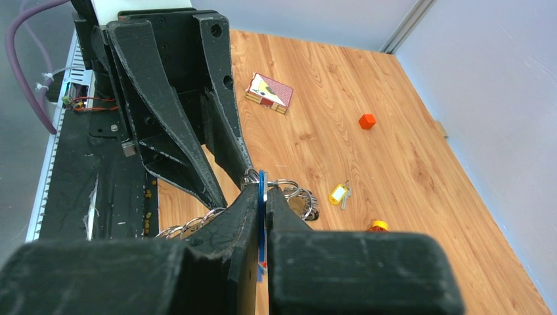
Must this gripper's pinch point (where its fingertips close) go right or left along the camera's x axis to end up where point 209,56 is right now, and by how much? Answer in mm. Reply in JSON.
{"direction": "left", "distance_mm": 35}

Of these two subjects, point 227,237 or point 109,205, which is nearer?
point 227,237

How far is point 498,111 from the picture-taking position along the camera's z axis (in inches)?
24.96

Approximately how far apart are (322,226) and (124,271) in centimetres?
47.2

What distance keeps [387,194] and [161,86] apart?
0.514 metres

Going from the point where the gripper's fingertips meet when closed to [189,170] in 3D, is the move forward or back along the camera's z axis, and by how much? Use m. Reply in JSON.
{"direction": "forward", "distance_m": 0.031}

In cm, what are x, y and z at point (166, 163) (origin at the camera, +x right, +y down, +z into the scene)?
(-7.9, 0.5, 20.3)

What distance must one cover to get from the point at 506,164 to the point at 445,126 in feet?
0.565

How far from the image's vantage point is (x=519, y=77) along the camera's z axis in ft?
1.966

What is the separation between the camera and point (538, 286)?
56.7cm

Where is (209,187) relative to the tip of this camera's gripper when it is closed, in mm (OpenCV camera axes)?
(-33, 1, 17)

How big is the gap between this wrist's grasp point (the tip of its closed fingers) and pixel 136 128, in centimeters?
9.7

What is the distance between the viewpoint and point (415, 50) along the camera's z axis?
2.755 feet

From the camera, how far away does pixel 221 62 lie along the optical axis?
17.9cm

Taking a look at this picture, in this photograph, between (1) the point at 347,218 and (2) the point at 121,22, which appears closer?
(2) the point at 121,22

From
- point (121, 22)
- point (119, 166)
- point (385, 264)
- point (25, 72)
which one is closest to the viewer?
point (385, 264)

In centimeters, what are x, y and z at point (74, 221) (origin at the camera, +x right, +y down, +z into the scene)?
(-25.8, 8.4, 35.8)

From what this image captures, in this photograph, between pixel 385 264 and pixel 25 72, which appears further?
pixel 25 72

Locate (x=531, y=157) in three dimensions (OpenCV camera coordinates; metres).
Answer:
(0.531, 0.003, 0.578)

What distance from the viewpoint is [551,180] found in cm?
55.0

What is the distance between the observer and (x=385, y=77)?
0.797 metres

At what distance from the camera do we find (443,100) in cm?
75.5

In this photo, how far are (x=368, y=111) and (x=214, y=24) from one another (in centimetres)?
58.4

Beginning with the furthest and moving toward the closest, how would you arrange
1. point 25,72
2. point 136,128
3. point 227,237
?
point 25,72 → point 136,128 → point 227,237

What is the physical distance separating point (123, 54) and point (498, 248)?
74.8 cm

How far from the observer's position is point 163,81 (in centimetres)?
15.9

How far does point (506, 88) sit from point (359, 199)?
43.2 cm
